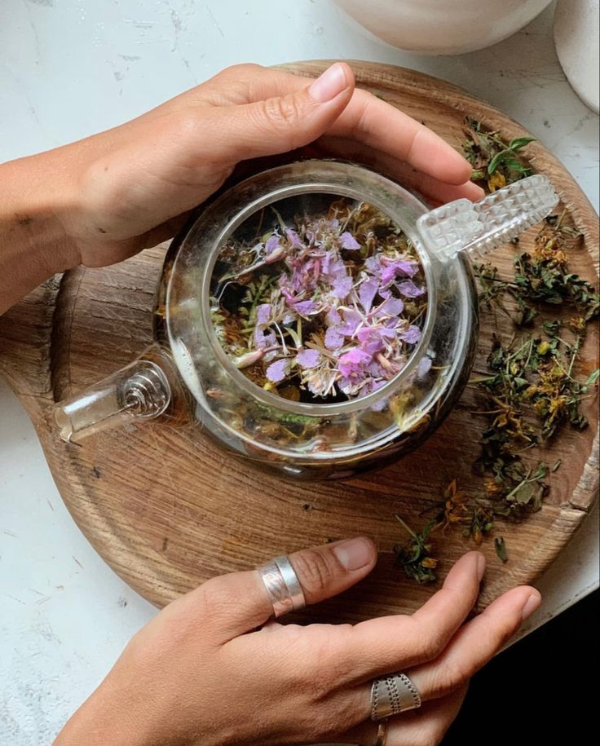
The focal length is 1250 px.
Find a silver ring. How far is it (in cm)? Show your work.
Location: (282, 585)
Opposite edges: (272, 559), (292, 611)
Size in the image = sqrt((292 - 272)^2 + (611 - 559)^2) = 56 px
True size ≈ 2.2 cm
Distance = focal length * true size / size in the image = 1250 * 2.2 / 56 = 49.1 cm
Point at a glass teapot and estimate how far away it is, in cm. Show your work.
Location: (262, 408)
Opposite edges: (63, 437), (556, 200)
Size in the image = sqrt((556 - 63)^2 + (437 - 200)^2) = 547 px
True size ≈ 19.8 cm
Distance = focal length * true size / size in the image = 1250 * 19.8 / 547 = 45.2 cm
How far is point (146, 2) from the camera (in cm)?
55.2
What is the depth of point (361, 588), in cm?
51.6
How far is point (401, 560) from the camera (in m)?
0.51
